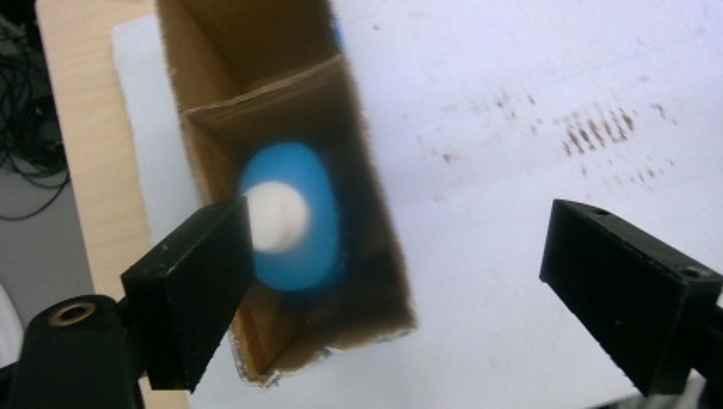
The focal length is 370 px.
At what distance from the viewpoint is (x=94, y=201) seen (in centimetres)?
39.6

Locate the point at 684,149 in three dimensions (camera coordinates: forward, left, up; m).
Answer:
(0.353, -0.310, 0.054)

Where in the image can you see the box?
(248,94)

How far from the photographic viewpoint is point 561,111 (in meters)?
0.36

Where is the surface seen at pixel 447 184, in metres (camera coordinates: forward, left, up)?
(0.358, -0.083, 0.019)

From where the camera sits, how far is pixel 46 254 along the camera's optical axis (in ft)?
3.60

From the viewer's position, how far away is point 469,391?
335 millimetres

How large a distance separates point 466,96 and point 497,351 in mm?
246

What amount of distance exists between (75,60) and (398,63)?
1.190 feet

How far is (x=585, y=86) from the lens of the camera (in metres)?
0.36

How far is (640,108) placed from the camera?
14.15 inches

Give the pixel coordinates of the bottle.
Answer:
(294, 230)

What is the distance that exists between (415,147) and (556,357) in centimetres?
23.4

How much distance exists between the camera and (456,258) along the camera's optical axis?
0.35 meters

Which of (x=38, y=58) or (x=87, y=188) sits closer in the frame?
(x=87, y=188)

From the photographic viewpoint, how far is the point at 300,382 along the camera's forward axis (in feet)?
1.12

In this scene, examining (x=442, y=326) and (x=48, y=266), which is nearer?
(x=442, y=326)

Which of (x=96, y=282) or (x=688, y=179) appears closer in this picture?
(x=688, y=179)

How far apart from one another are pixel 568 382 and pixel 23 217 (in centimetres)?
144.7
